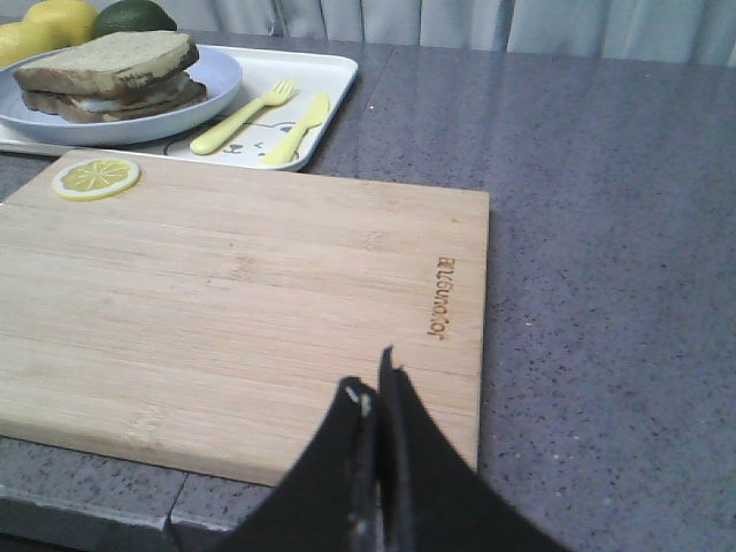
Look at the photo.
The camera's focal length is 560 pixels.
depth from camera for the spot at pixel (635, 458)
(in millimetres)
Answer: around 259 millimetres
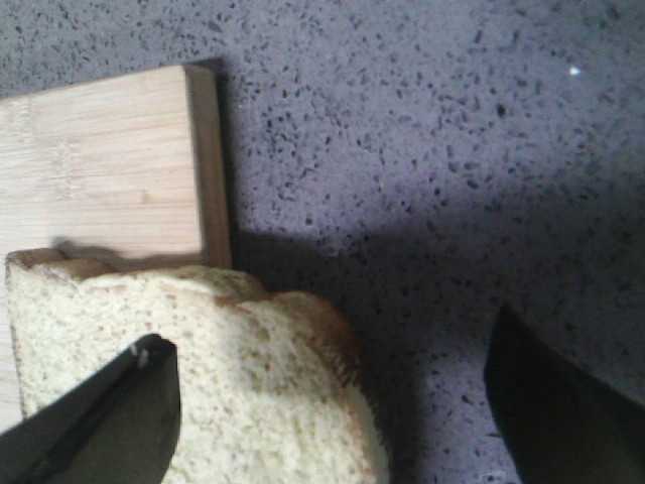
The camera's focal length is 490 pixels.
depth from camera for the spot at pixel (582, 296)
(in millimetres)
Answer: around 135 millimetres
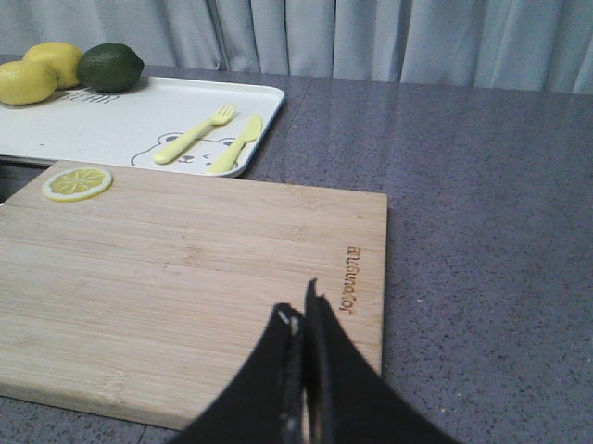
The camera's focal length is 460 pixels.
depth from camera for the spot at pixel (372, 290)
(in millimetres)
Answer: around 314 millimetres
